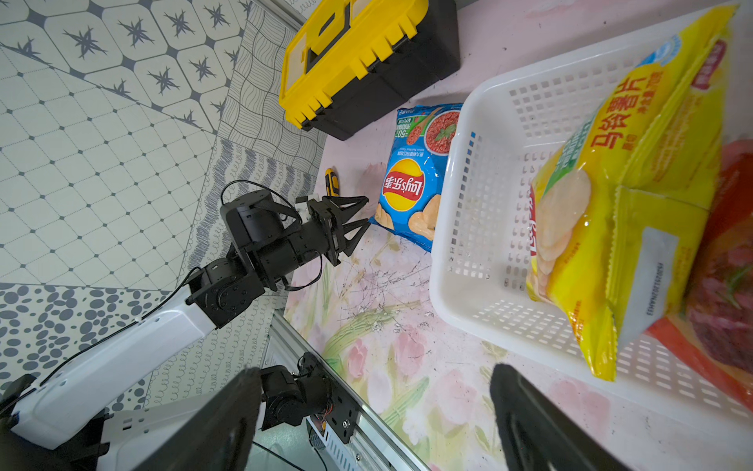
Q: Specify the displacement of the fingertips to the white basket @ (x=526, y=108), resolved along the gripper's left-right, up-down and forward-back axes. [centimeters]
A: 18.0 to the right / 6.8 up / 27.8 forward
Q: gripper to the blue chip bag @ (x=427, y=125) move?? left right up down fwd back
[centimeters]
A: 8.0 to the right / 4.2 up / 36.5 forward
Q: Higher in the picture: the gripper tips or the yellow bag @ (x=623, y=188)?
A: the yellow bag @ (x=623, y=188)
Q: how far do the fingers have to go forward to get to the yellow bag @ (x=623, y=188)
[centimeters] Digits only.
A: 7.2
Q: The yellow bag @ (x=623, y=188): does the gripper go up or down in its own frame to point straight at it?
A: up
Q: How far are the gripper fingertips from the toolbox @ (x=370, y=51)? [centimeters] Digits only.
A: 44.1
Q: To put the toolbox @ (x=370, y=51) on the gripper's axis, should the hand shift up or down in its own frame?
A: up
